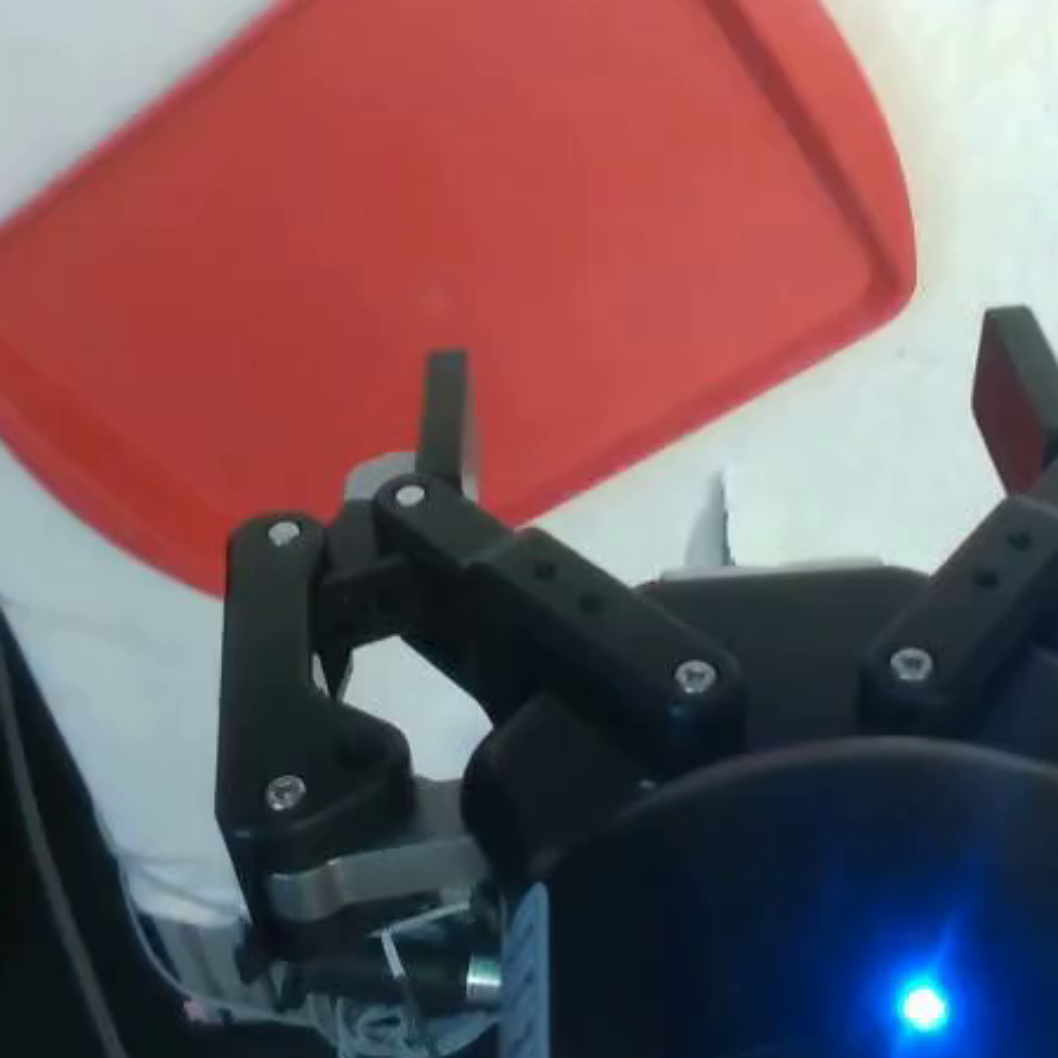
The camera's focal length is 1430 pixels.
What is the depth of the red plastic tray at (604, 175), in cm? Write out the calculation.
Physical size ≈ 37.9 cm
Opposite edges: (27, 462), (830, 25)
Size in the image = √((830 − 27)² + (462 − 25)²) = 914 px
Distance from the camera = focal length × physical size / size in the image = 1430 × 37.9 / 914 = 59.3 cm
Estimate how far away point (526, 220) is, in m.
0.584
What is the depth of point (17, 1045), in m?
1.173
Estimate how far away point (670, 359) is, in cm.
63.5
